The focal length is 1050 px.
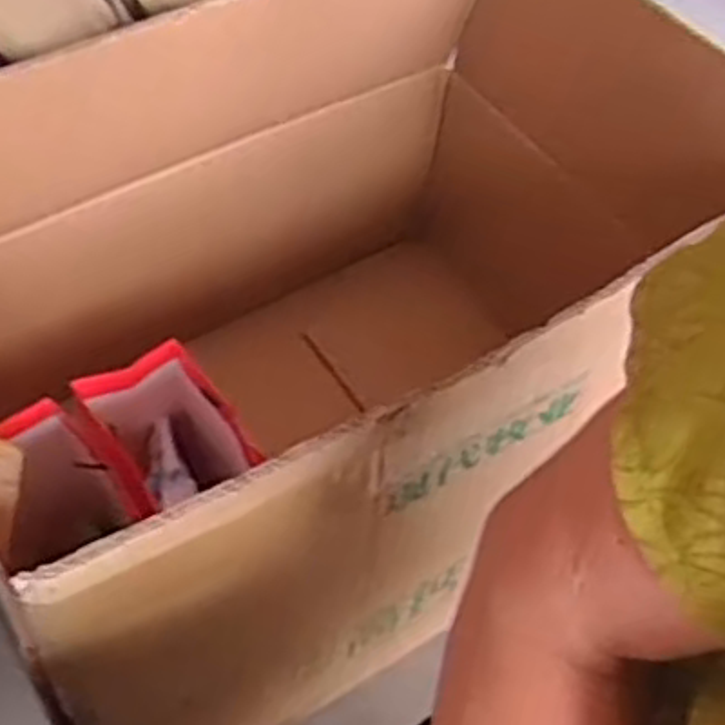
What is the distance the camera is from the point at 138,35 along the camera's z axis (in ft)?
2.247

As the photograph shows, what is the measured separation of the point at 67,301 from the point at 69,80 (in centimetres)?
25.0

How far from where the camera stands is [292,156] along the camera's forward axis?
0.928 m

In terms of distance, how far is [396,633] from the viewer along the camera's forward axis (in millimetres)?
802

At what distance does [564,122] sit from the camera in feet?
2.873

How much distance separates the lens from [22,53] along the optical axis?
68.0cm

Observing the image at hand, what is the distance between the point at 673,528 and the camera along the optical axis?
0.939 ft

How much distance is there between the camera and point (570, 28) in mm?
811

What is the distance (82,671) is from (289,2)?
0.483 metres

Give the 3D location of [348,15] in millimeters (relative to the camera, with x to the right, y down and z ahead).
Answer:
(-12, -280, 825)

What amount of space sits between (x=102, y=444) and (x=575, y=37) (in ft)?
1.560

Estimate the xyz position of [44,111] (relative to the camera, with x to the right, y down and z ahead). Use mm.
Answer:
(-220, -175, 704)

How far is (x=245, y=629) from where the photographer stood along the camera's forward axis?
0.626m

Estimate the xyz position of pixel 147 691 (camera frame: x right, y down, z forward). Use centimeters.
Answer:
(-12.4, 18.7, 60.8)

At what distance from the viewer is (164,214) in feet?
2.924
